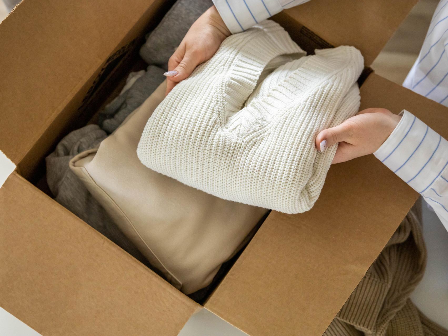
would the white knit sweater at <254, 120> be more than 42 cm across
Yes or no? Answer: No.
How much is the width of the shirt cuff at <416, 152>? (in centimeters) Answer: 9.2 cm.
